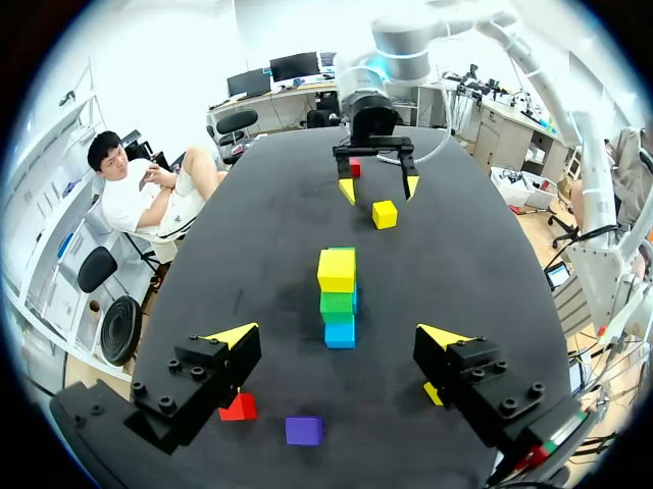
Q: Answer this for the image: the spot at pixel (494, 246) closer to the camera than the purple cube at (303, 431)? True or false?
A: False.
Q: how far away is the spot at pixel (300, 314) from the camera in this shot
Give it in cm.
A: 25.6 cm.
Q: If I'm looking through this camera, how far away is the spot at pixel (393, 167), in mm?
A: 451 mm.
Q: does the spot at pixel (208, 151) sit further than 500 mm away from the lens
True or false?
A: True.
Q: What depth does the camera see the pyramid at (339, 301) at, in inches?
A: 7.8 in.
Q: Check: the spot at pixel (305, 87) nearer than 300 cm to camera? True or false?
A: True.
